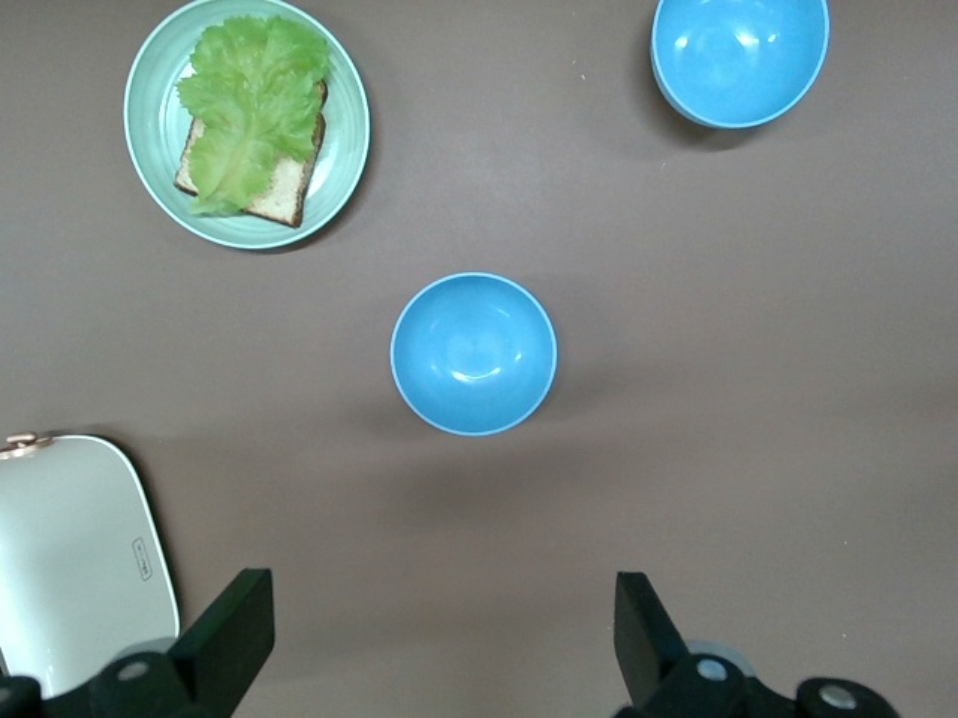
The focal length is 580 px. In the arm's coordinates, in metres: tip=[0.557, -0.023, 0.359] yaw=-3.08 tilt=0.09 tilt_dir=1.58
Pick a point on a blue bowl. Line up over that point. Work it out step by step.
Blue bowl: pixel (473, 355)
Going straight down, the gripper lands at: (473, 365)
Offset right in the image ≈ 0.000 m
Offset up in the image ≈ 0.009 m
Image right, in the arm's axes = (cos(yaw), sin(yaw)) = (cos(-3.08), sin(-3.08)) = (-0.998, -0.062)
Image up, in the arm's axes = (-sin(yaw), cos(yaw)) = (0.062, -0.998)
Move = offset right × image right + offset up × image up = 0.000 × (-0.998, -0.062) + 0.009 × (0.062, -0.998) = (0.001, -0.009) m
New position = tip + move = (0.557, -0.023) + (0.001, -0.009) = (0.558, -0.032) m
Distance to move = √(0.001² + (-0.009)²) = 0.009 m
Lined up already (within 0.02 m)? 0.009 < 0.02, so yes
